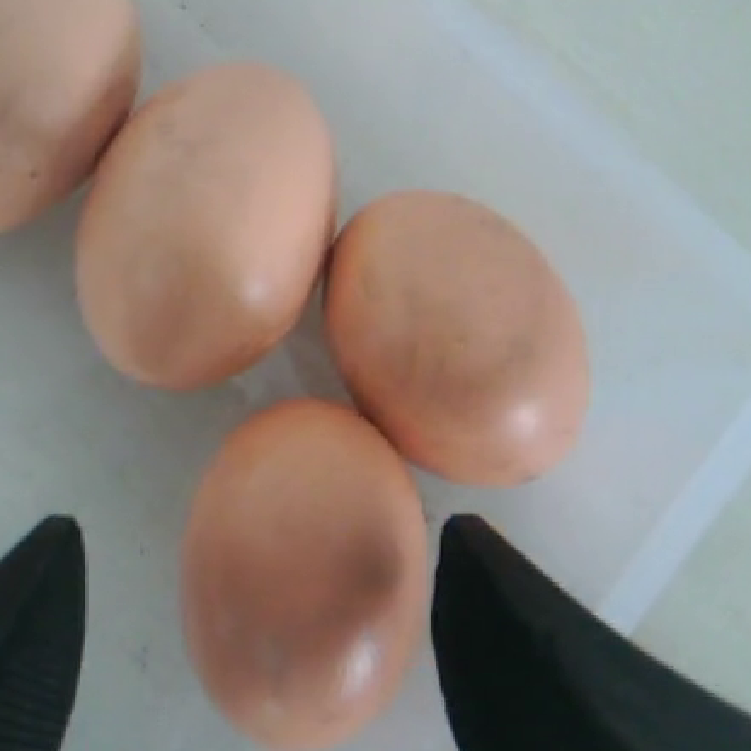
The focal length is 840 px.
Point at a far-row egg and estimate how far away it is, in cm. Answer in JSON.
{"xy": [305, 574], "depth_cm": 12.6}
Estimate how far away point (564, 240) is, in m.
0.181
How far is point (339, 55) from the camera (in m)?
0.177
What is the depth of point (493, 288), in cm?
13.1
